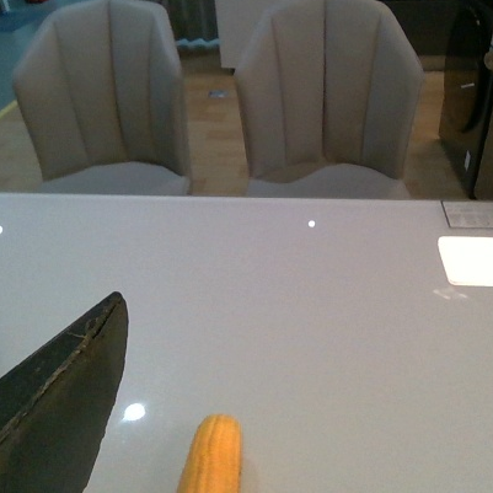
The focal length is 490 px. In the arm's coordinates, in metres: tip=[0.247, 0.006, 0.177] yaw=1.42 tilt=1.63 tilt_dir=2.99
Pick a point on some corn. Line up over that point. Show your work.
Corn: at (212, 469)
Spot straight below the gripper: below the picture
Offset right in the picture ~ -0.073 m
Offset up in the picture ~ 0.154 m
Picture right, in the arm's axes = (cos(yaw), sin(yaw)) = (cos(1.42), sin(1.42)) = (0.150, 0.989)
Picture up, in the arm's axes = (-sin(yaw), cos(yaw)) = (-0.989, 0.150)
Move = offset right * picture right + offset up * picture up = -0.073 * (0.150, 0.989) + 0.154 * (-0.989, 0.150) = (-0.163, -0.049) m
Goal = tip + move = (0.247, 0.006) + (-0.163, -0.049) = (0.084, -0.043) m
Length of the move = sqrt((-0.163)**2 + (-0.049)**2) = 0.170 m
Lined up to begin with (within 0.02 m)? 0.170 >= 0.02, so no
